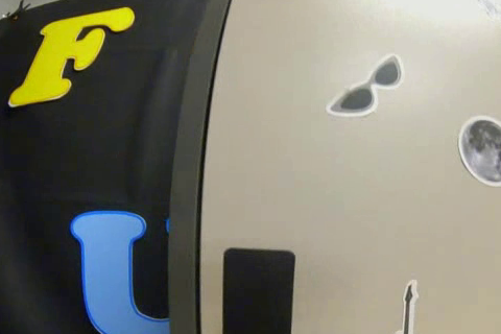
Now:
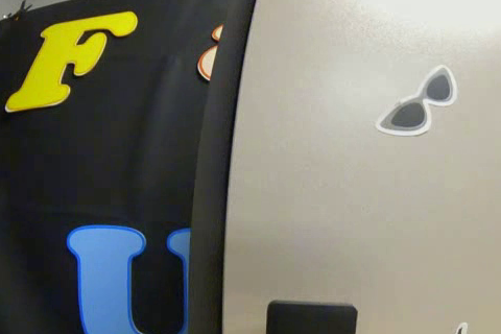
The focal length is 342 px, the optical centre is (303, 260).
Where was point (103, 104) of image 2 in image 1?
[103, 97]
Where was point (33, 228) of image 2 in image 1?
[38, 217]
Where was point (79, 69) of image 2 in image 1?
[79, 64]
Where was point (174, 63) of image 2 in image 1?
[171, 55]
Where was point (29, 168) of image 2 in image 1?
[33, 160]
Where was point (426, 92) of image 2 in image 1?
[374, 78]
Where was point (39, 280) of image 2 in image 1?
[44, 266]
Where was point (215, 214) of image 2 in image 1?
[192, 193]
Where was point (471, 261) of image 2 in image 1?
[421, 224]
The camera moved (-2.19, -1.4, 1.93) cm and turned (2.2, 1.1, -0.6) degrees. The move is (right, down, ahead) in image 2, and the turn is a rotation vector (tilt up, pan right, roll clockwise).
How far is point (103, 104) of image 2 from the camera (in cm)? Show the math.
In image 1: (103, 97)
Lens distortion: too large to triangulate
Estimated depth ≈ 54.4 cm
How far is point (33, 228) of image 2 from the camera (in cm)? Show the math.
In image 1: (38, 217)
Lens distortion: too large to triangulate
Estimated depth ≈ 52.3 cm
